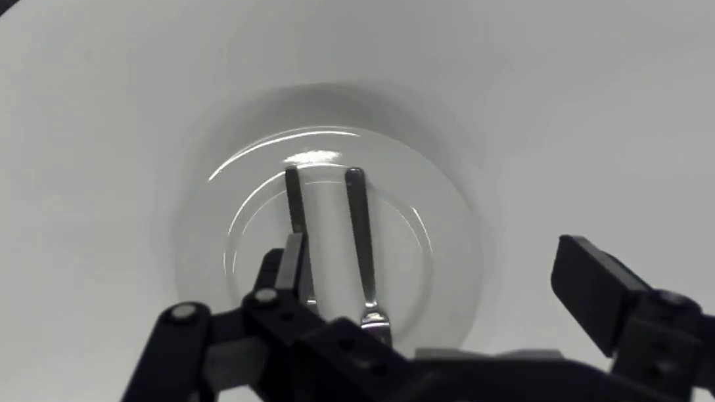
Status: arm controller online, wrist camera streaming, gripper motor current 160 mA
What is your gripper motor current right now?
My gripper motor current is 160 mA.
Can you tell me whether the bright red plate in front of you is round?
It's round, but white, not red.
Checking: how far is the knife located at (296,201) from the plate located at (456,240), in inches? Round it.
Around 5 inches.
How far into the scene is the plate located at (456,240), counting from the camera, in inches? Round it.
Around 15 inches.
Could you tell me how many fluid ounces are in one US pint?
There are 16 US fluid ounces in one US pint.
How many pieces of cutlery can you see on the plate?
There are two pieces of cutlery on the plate.
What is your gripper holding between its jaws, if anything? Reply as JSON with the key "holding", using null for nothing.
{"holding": null}
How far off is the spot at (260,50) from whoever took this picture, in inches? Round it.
Around 14 inches.
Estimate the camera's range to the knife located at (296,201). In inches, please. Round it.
Around 14 inches.
